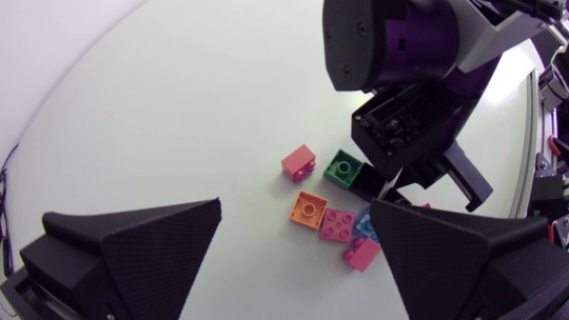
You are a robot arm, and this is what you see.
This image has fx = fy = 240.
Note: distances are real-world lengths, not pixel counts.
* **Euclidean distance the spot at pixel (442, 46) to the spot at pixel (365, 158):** 194 millimeters
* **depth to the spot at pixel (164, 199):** 267 millimeters
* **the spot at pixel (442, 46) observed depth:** 88 millimeters
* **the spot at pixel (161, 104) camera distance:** 316 millimeters
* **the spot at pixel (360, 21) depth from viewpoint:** 83 millimeters
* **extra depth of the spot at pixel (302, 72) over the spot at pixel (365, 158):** 48 millimeters
